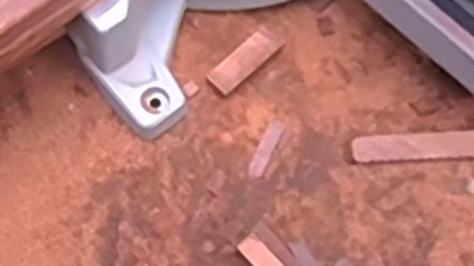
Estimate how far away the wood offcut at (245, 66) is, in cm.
65.0
